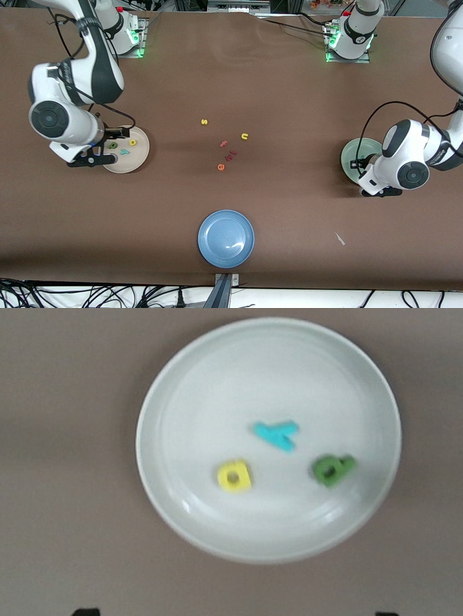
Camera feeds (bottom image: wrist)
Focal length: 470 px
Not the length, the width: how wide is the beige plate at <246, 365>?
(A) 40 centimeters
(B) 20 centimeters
(B)
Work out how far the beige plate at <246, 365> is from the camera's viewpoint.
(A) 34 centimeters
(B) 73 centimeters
(A)
